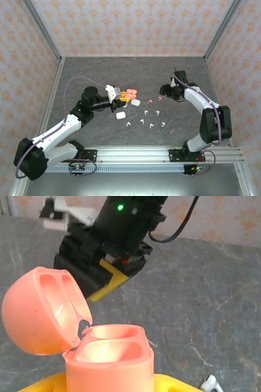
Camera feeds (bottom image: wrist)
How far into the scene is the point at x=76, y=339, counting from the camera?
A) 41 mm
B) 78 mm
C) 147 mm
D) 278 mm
B
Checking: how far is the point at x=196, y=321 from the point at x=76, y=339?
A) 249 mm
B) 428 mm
B
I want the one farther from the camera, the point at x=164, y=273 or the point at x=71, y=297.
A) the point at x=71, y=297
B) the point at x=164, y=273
B
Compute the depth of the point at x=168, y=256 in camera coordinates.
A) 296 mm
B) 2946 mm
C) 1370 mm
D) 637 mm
D
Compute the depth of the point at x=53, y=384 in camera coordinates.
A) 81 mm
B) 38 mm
A
